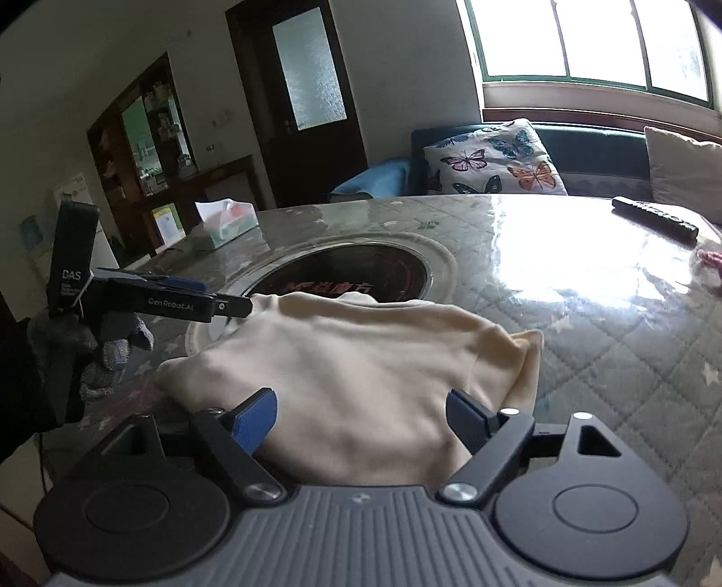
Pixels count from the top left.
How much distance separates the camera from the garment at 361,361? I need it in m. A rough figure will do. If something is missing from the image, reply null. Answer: 0.2 m
